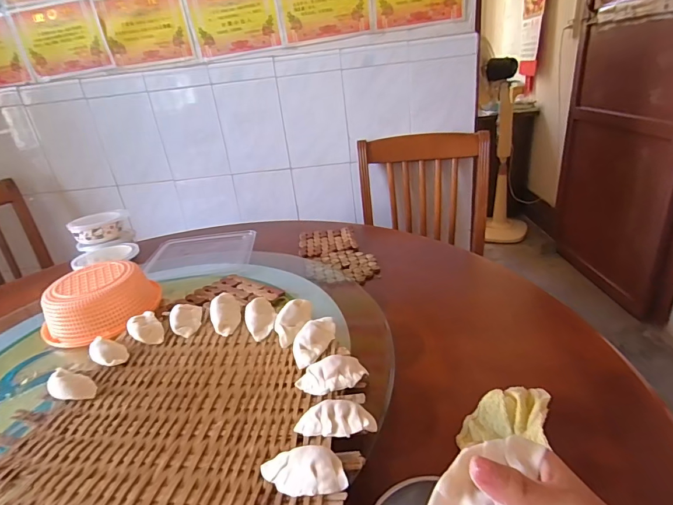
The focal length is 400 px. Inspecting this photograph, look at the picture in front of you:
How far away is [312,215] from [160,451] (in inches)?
43.37

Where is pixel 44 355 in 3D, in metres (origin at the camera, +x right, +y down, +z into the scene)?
(-0.424, 0.149, 0.574)

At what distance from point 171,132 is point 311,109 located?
47.1cm

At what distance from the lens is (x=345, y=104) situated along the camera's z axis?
49.56 inches

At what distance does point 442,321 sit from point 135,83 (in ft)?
3.931

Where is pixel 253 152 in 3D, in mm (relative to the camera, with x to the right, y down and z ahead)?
(-279, -338, 1336)

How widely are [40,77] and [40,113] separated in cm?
11.1

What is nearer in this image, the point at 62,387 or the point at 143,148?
the point at 62,387

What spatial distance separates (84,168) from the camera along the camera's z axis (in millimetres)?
1338

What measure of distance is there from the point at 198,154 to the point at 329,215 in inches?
19.40

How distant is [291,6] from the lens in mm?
1147

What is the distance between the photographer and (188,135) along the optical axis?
4.298ft

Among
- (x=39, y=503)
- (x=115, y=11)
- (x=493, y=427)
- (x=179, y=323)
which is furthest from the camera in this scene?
(x=115, y=11)

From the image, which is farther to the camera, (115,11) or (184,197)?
(184,197)

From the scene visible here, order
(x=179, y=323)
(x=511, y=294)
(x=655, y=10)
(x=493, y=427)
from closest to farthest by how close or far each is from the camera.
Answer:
(x=493, y=427)
(x=179, y=323)
(x=511, y=294)
(x=655, y=10)

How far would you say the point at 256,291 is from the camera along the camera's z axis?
65.7cm

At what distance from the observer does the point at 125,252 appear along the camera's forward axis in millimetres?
906

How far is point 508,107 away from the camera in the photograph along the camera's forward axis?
2.462 meters

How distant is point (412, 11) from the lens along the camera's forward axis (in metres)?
1.144

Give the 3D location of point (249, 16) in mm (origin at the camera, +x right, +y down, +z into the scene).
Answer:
(-253, -692, 1156)

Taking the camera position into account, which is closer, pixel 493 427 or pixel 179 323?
pixel 493 427

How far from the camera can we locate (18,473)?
1.195 ft

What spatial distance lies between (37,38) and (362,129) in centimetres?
102.3
